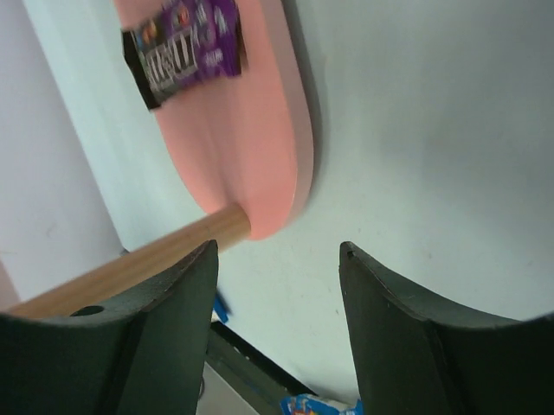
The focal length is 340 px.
Q1. How far should the end effector advance along its axis to be level with the purple packet at pixel column 185, row 47?
A1. Roughly 13 centimetres.

Q2. lateral offset of the purple packet at pixel column 185, row 47 from the gripper fingers?
A2. 6 centimetres to the left.

